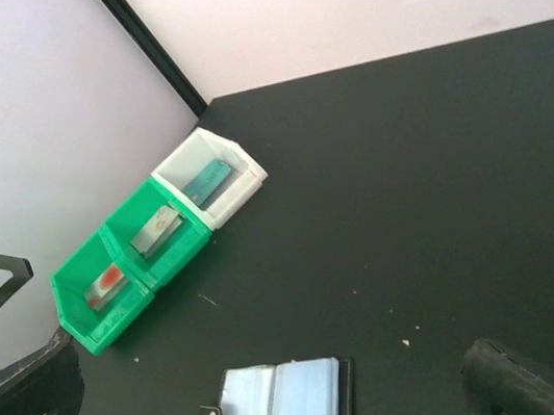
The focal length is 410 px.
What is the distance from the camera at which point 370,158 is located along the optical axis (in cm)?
55.8

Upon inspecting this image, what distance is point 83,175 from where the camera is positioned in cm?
79.6

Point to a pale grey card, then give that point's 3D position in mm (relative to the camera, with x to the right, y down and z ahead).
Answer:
[155,230], at (-207, 39, 686)

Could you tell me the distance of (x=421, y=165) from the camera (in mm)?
504

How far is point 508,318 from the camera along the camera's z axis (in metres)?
0.347

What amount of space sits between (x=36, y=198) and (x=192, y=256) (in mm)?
347

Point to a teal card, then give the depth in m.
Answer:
(204, 178), 0.718 m

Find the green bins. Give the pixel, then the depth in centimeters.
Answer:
(87,329), 58.3 centimeters

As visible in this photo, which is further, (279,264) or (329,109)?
(329,109)

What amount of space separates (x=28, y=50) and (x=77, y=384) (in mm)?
816

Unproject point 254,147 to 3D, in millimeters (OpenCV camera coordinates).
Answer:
(-41, -107, 732)

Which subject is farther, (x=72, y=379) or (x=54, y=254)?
(x=54, y=254)

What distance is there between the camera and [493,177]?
0.442m

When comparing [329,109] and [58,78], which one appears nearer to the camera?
[329,109]

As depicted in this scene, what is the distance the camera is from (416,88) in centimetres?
59.9

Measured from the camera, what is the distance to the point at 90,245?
0.670 metres

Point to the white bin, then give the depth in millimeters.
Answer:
(244,183), 606 millimeters

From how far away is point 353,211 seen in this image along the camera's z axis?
0.513m

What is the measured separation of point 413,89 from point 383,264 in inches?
11.56

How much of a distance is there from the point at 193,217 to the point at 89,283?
25.3 centimetres

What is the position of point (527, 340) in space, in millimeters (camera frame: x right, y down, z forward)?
(202, 107, 330)
